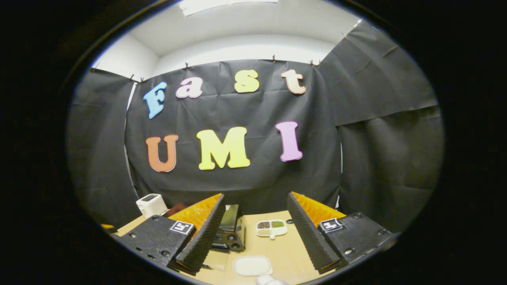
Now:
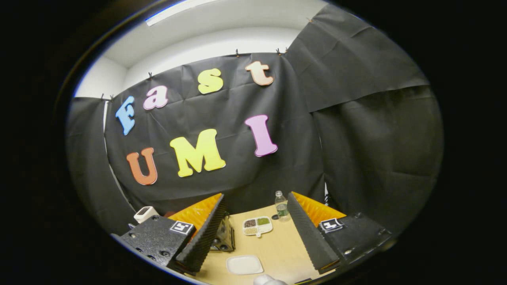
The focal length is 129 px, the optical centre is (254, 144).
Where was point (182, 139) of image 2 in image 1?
[210, 132]
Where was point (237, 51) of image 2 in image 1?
[273, 57]
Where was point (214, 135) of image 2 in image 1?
[243, 134]
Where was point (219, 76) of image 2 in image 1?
[256, 78]
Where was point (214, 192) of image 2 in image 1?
[231, 189]
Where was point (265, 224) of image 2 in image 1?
[279, 227]
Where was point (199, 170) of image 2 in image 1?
[221, 165]
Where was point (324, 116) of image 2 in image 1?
[349, 130]
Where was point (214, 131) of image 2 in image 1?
[244, 130]
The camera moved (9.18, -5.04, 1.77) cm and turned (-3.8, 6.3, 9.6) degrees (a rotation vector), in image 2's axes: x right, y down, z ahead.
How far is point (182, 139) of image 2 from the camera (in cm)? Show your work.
In image 1: (210, 132)
Lens distortion: too large to triangulate
Depth ≈ 82.1 cm
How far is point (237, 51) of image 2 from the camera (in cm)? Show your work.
In image 1: (273, 57)
Lens distortion: too large to triangulate
Depth ≈ 103.5 cm
